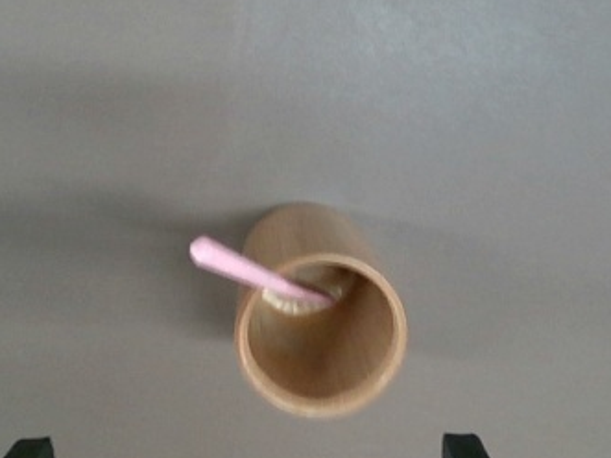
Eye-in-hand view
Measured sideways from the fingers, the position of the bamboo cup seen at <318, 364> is 2.5 cm right.
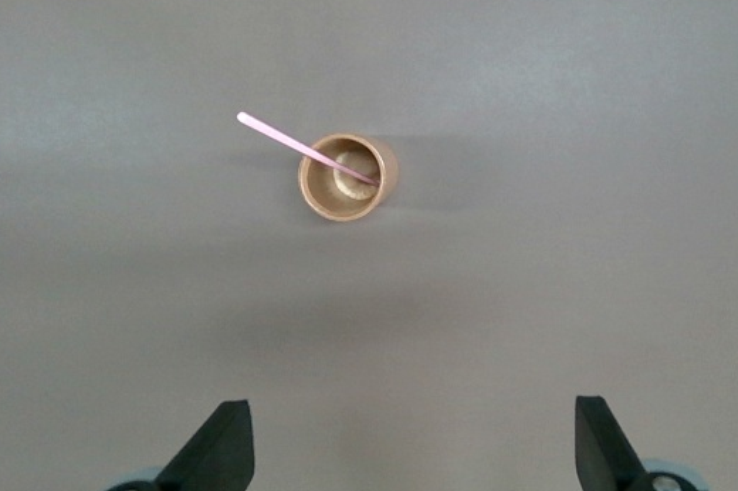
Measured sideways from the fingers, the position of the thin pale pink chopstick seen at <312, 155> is 12.5 cm left.
